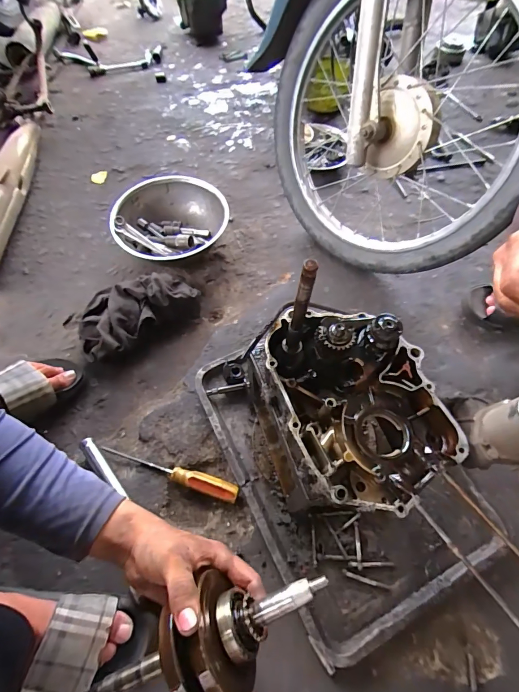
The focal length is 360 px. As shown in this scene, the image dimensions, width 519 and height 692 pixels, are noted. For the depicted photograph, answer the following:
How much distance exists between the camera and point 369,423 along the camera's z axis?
653 mm

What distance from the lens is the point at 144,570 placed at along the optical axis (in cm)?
32.3

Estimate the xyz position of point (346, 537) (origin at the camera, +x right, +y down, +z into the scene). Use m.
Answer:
(0.137, 0.301, 0.559)

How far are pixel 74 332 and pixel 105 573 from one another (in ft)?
1.52

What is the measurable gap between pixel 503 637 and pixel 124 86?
173.2cm

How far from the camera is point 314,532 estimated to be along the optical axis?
1.834ft

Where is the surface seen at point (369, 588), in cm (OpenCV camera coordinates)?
(16.2, 35.7, 52.3)

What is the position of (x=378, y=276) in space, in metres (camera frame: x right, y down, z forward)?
(0.275, -0.160, 0.824)

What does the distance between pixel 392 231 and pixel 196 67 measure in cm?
101.9

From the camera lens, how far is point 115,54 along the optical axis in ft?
4.41

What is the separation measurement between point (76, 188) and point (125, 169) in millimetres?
145

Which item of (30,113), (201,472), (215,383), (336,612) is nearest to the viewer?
(336,612)

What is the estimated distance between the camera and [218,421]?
633 millimetres

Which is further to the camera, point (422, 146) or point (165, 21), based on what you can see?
point (165, 21)

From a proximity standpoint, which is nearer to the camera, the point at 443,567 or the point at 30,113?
the point at 443,567

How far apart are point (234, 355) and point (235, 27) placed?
1549mm

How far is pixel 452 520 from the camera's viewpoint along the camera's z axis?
0.57 metres

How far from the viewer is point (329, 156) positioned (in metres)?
1.01

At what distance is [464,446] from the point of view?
1.232 ft

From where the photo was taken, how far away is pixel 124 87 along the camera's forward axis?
1.25 meters

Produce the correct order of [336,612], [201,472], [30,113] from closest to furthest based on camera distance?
[336,612]
[201,472]
[30,113]

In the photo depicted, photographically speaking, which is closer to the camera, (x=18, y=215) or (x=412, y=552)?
(x=412, y=552)

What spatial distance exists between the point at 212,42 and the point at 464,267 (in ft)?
4.26
